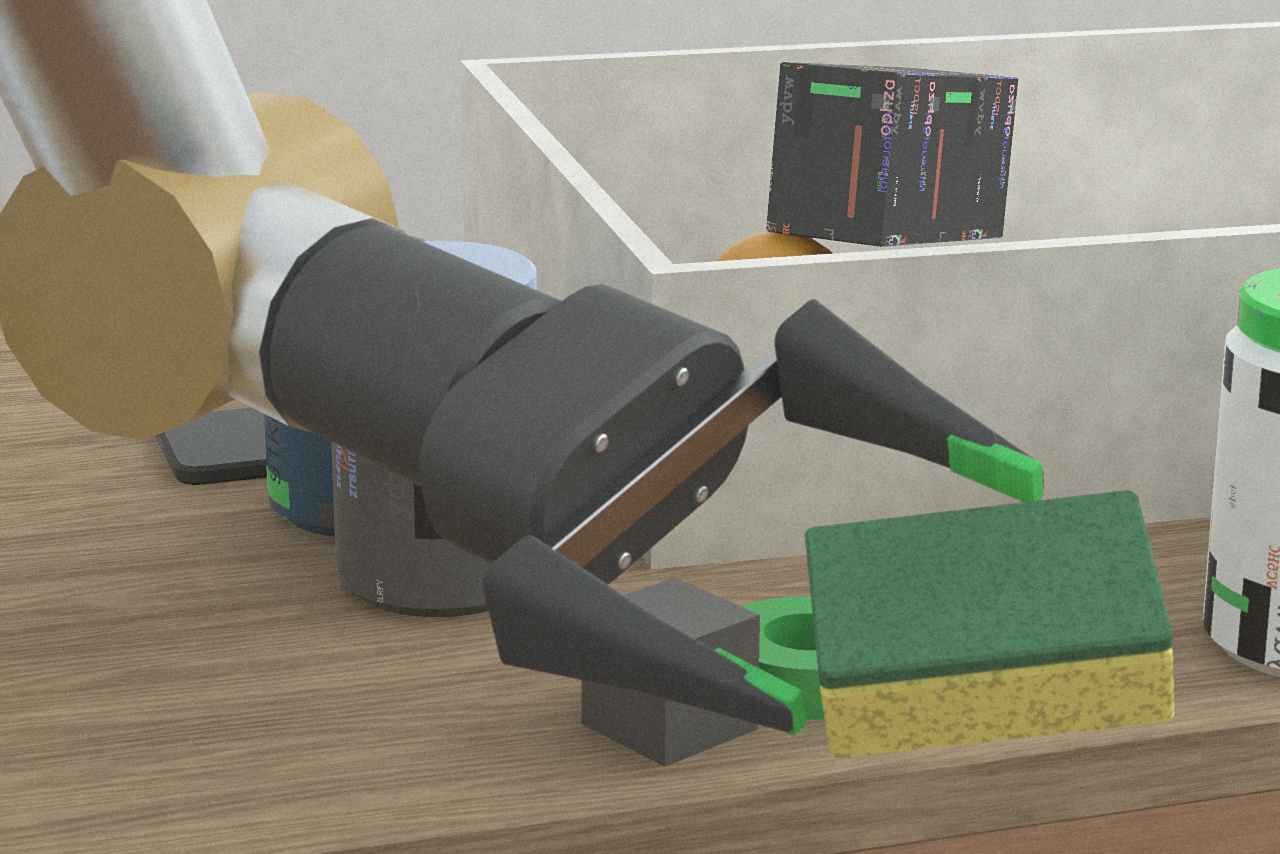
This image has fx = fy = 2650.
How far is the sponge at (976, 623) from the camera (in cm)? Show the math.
Real size ≈ 8.7 cm
Edge pixels: (815, 642), (1164, 603)
Apparent size = sqrt((1164 - 815)^2 + (642 - 603)^2) = 351 px
Distance from the camera = focal length * real size / apparent size = 2650 * 8.7 / 351 = 65.7 cm
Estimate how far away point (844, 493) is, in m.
1.046
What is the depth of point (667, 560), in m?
1.037
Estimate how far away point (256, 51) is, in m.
3.891
